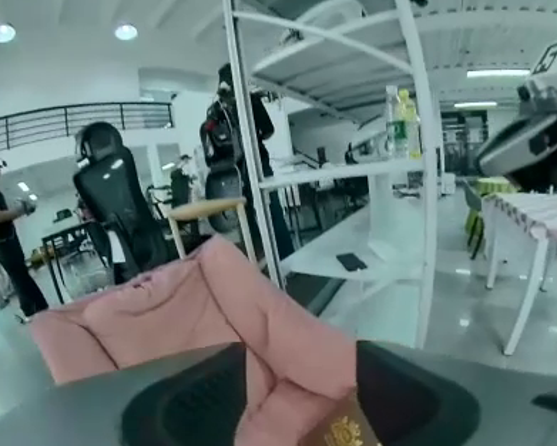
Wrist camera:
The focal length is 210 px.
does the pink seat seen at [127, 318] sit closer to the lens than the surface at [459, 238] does Yes.
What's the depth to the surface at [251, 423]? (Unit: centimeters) 47.8
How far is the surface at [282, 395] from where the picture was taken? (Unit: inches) 21.2
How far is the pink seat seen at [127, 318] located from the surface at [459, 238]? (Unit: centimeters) 317.1
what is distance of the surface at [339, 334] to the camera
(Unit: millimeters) 563
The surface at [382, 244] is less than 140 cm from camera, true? Yes.
